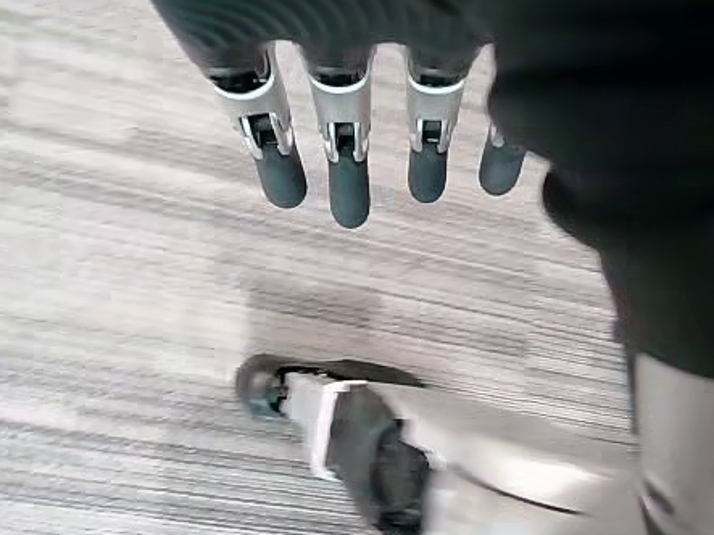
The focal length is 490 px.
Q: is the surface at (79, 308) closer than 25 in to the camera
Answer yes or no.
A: Yes
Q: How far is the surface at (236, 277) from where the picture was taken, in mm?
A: Roughly 509 mm from the viewpoint.
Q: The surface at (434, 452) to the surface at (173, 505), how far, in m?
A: The distance is about 0.350 m.
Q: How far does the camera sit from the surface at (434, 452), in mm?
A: Close to 245 mm.
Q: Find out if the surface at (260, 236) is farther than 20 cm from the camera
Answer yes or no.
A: Yes
